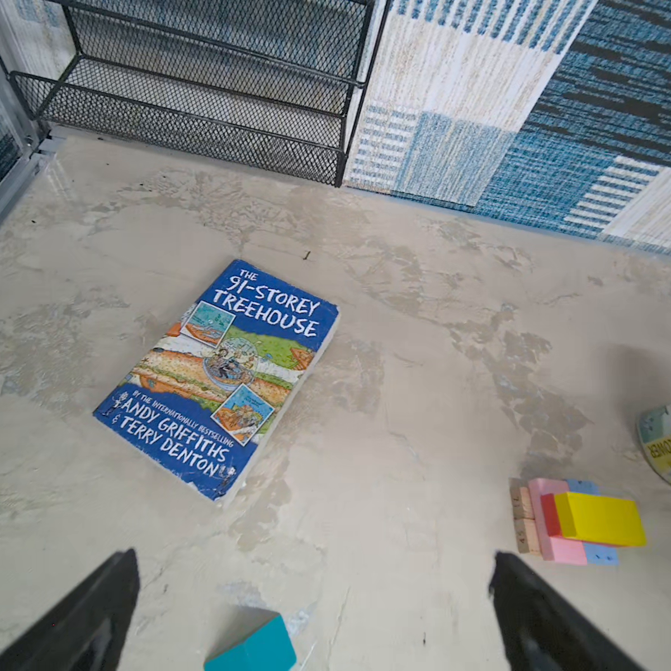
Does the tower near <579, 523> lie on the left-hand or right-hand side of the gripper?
Right, as far as I can tell.

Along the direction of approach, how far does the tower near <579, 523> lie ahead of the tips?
Something like 128mm.

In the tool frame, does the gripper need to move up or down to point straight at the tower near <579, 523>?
The gripper should go down.

